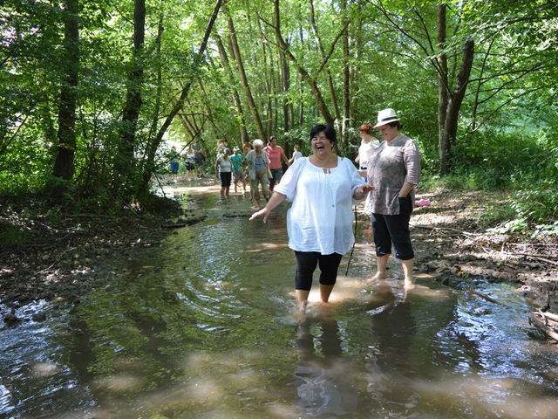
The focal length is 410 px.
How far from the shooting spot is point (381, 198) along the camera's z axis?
5.08 metres

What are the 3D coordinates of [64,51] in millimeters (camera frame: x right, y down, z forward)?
(-3827, -2818, 7270)

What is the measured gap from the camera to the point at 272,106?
3584 centimetres

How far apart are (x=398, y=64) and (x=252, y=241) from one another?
17.7m

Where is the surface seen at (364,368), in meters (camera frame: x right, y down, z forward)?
(0.69, 1.27, 3.26)

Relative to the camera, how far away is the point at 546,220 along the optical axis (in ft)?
20.4

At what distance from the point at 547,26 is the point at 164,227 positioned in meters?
10.6

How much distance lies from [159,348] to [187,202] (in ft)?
37.1

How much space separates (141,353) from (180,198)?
39.1ft

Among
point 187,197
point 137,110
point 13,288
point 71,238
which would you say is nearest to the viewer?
point 13,288

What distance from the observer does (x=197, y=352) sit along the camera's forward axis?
11.9 ft

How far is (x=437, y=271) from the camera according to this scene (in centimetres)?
572

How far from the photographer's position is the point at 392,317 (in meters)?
4.31

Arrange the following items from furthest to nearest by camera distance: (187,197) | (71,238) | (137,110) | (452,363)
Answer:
(187,197)
(137,110)
(71,238)
(452,363)

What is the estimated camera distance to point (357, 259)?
21.9 feet

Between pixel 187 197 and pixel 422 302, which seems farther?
pixel 187 197

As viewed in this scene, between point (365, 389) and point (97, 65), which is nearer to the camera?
point (365, 389)

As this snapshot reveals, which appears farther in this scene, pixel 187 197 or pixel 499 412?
pixel 187 197

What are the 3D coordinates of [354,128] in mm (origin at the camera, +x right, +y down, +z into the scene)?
(3882, -4151, 21016)

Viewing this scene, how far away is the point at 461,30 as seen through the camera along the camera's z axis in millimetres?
9094

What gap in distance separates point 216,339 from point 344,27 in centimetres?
1579

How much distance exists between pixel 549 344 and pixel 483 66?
13475 millimetres

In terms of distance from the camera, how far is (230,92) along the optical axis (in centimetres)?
1125
